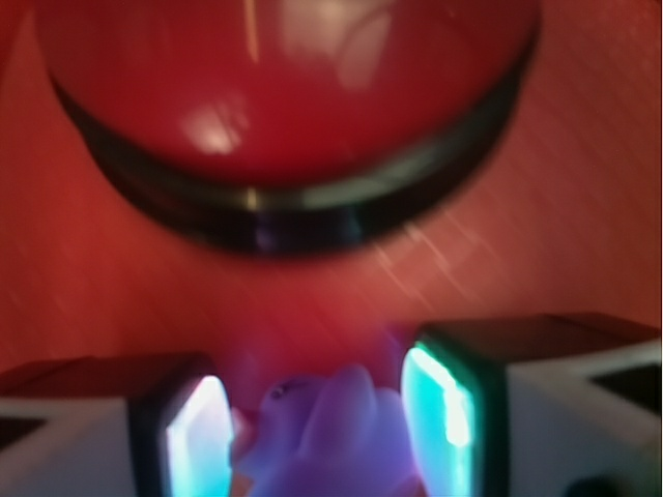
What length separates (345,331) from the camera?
0.220 feet

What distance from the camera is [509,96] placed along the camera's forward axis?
6.9 centimetres

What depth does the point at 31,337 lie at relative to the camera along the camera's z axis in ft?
0.226

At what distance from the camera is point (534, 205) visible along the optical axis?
6.7cm

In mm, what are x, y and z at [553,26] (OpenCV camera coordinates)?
(54, -52, 71)

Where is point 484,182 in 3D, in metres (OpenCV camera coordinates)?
(0.034, -0.014, 0.068)

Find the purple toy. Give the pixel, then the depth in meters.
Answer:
(330, 435), 0.060 meters

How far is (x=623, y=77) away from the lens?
0.228 feet

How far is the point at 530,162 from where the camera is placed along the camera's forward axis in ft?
0.224

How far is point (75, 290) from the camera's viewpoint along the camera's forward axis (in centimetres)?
6.9

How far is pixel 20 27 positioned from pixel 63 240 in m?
0.060

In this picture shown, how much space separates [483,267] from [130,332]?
0.073 m

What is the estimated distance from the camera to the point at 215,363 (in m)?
0.067

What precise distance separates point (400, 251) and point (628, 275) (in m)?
0.049

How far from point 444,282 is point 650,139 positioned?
0.194ft
